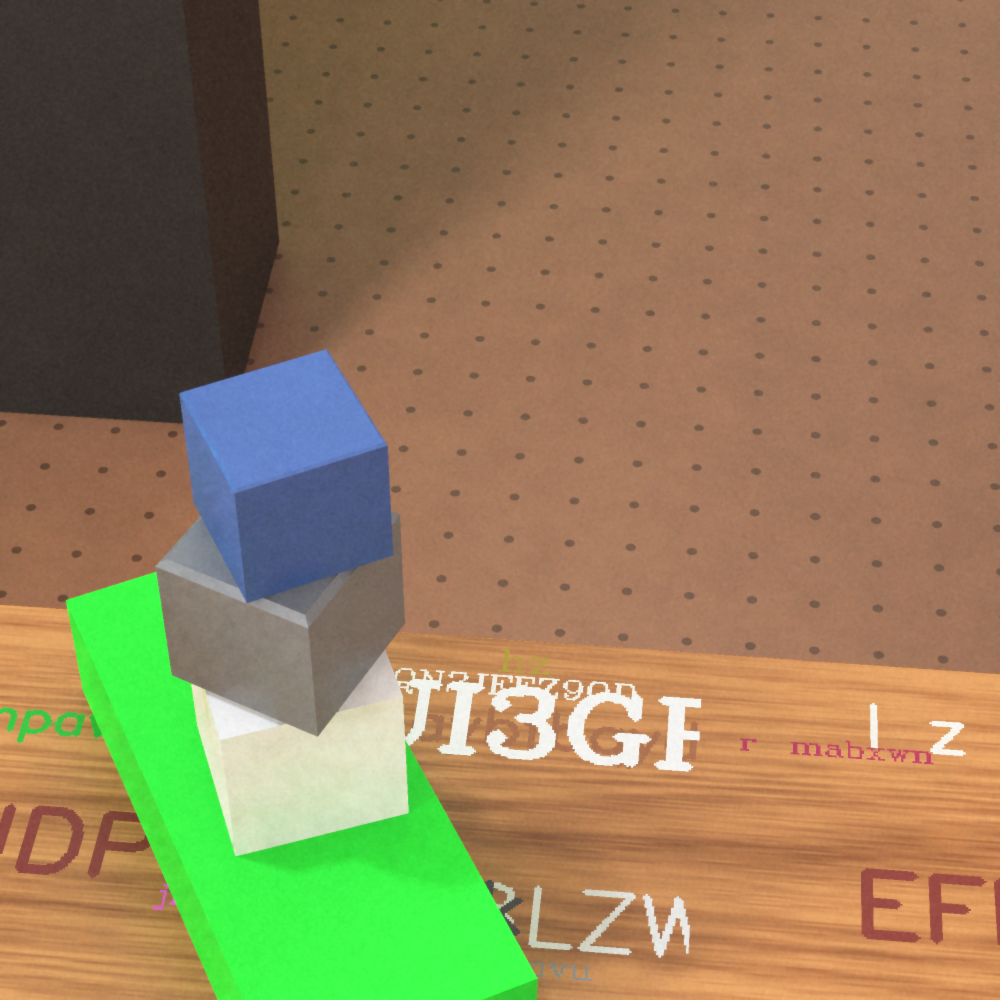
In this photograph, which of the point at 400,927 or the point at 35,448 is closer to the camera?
the point at 400,927

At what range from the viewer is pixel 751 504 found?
74.96 inches

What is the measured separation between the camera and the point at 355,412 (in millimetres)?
400

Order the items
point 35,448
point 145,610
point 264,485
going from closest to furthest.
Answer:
1. point 264,485
2. point 145,610
3. point 35,448

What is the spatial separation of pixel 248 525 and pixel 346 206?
1.815m

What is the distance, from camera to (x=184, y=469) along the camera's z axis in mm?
1936

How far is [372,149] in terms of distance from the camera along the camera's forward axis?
224.8 cm

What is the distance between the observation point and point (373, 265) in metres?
2.123

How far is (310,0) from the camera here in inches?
95.71

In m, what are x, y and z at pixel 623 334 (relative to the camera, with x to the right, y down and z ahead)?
(0.106, -0.142, 2.054)

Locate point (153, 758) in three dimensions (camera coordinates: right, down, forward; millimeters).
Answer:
(-67, 50, 465)

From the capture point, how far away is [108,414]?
77.60 inches

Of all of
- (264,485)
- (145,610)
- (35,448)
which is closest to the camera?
(264,485)

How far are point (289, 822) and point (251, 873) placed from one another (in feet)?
0.038

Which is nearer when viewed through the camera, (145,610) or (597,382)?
(145,610)

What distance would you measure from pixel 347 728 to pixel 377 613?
22mm

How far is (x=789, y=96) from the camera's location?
7.567 feet

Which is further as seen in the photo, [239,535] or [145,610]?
[145,610]

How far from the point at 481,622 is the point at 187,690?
133.9cm

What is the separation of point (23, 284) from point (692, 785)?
1.465 metres

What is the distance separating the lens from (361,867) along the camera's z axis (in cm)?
44.6

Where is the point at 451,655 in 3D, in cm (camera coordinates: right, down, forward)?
(-1.1, 3.4, 52.1)

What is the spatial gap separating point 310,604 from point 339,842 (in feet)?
0.212
